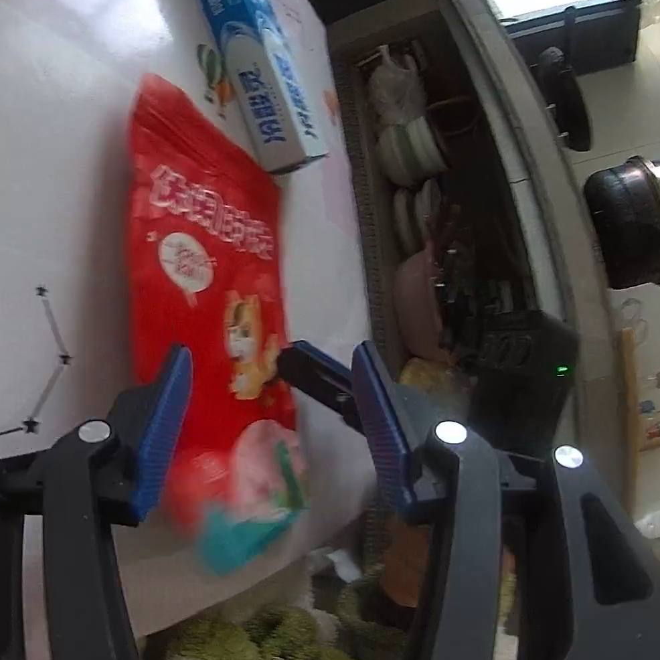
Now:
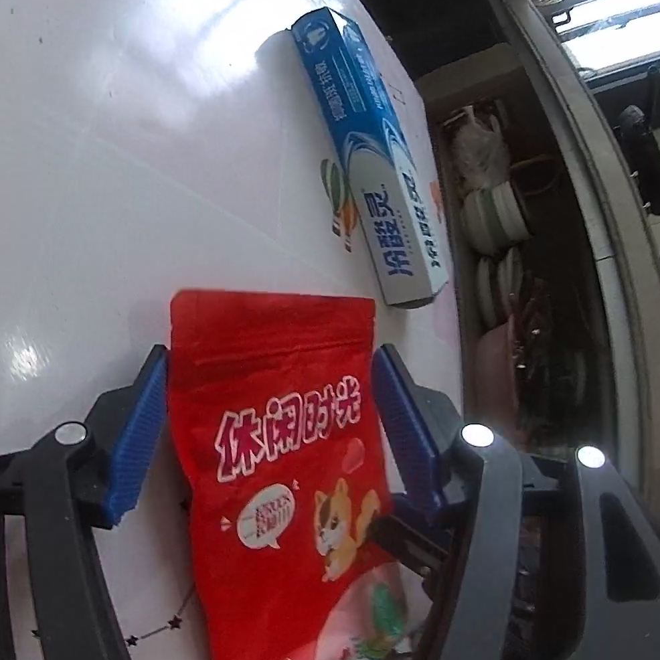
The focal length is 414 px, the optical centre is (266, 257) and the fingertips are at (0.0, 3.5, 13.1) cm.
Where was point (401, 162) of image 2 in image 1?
[275, 46]
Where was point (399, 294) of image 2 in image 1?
[275, 160]
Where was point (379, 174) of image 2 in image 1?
[251, 54]
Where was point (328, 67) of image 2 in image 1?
out of view
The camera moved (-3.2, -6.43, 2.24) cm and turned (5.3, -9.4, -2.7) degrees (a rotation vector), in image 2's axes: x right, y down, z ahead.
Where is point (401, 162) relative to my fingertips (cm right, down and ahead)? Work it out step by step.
In image 1: (275, 46)
Lens distortion: too large to triangulate
Estimated depth ≈ 26.5 cm
Right of the camera ≈ 9.2 cm
Down from the camera ≈ -6.4 cm
From the fingertips = (right, down, depth) − fingertips = (9.2, -6.4, 26.5) − (0.0, 3.5, 13.1) = (9.2, -9.9, 13.4) cm
Would the fingertips close on that exact spot? no
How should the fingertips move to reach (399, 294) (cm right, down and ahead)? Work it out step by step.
In image 1: (275, 160)
Lens distortion: small
Without the rotation = (275, 160) rotated by (-5.3, 9.4, 2.7) degrees = (347, 200)
Parallax in y = 200 − 294 = -94 px
Pixels from centre = 200 − 257 = -57 px
Depth = (focal length × move down − pixels from centre × move ahead) ÷ parallax = (414 × (-6.43) − (-57) × 2.24) ÷ (-94) = (-2662.02 − (-127.68)) ÷ (-94) = -2534.34 ÷ (-94) = 27.0 cm
Right of the camera ≈ 9.0 cm
Down from the camera ≈ 2.5 cm
From the fingertips = (right, down, depth) − fingertips = (9.0, 2.5, 27.0) − (0.0, 3.5, 13.1) = (9.0, -1.0, 13.9) cm
Would the fingertips close on that exact spot? no
